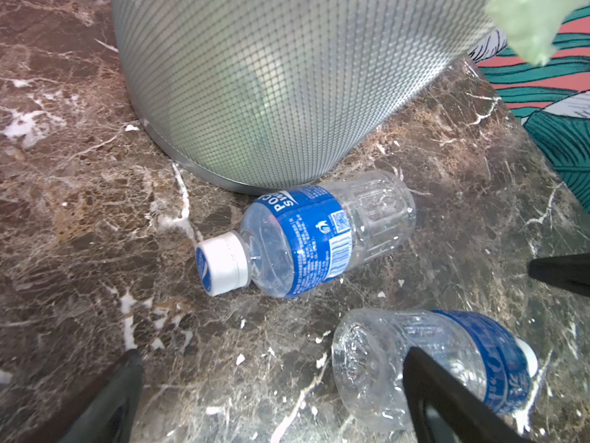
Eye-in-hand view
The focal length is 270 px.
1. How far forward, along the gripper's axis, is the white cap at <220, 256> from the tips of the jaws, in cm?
6 cm
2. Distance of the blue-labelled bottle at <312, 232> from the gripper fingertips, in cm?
8 cm
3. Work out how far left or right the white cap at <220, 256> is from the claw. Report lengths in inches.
left by 1 in
